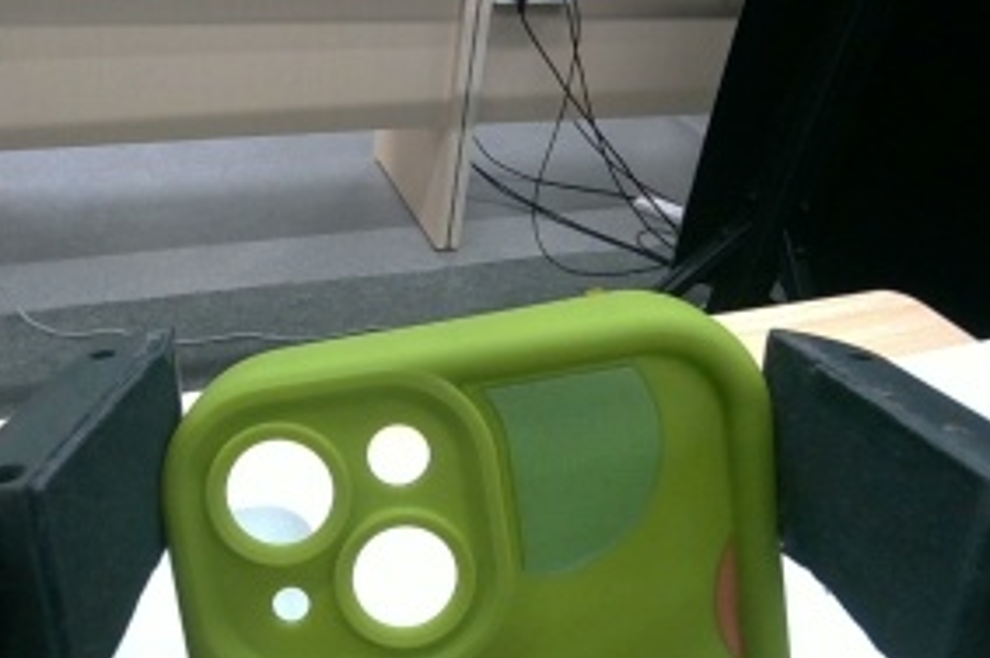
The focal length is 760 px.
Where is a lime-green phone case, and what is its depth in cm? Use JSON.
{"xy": [470, 502], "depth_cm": 8.8}
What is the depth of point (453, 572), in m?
0.089
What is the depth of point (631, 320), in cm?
8.6
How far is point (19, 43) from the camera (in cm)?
133.5
